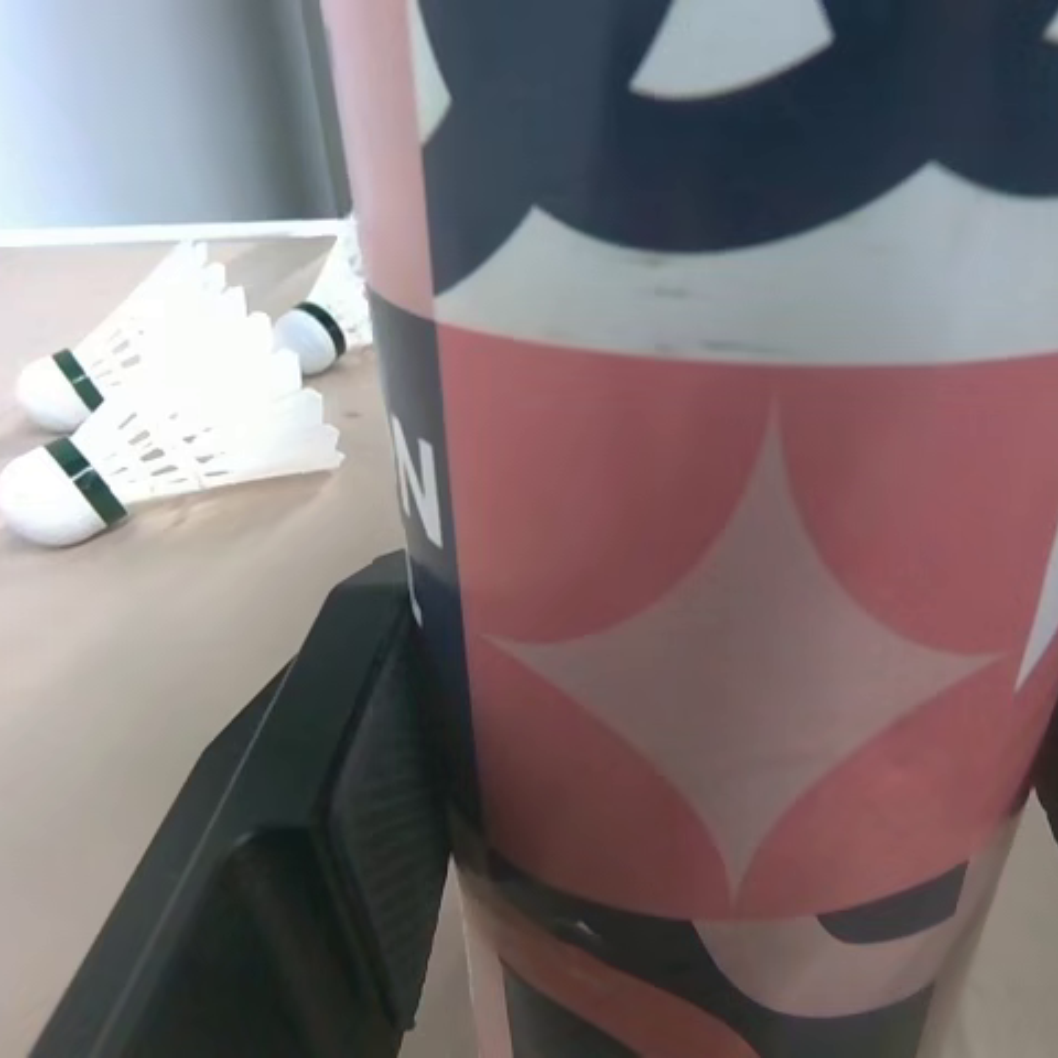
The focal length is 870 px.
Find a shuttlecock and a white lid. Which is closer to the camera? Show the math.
Shuttlecock: pixel (65, 386), depth ≈ 28.1 cm
White lid: pixel (45, 508), depth ≈ 21.7 cm
Depths: 21.7 < 28.1
Closer: white lid
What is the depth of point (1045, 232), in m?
0.05
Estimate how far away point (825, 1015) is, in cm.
6.5
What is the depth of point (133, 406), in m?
0.22
